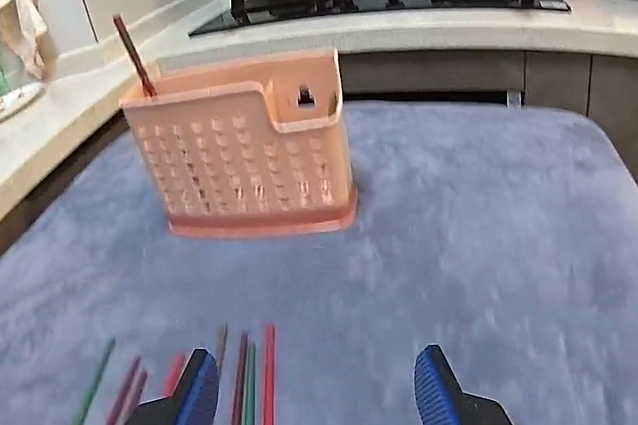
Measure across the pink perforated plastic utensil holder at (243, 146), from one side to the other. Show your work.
Real span ≈ 16.0 cm
Opposite edges: (226, 62), (250, 235)
Span in the image = sqrt((250 - 226)^2 + (235 - 62)^2) = 175 px
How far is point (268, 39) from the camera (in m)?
0.763
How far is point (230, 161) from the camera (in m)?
0.387
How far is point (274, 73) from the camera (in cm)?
38.9
